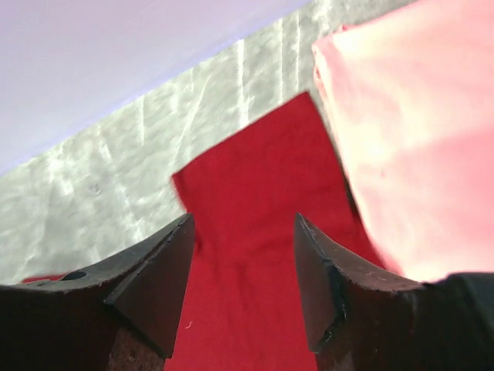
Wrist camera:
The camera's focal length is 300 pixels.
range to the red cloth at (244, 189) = 0.322 metres
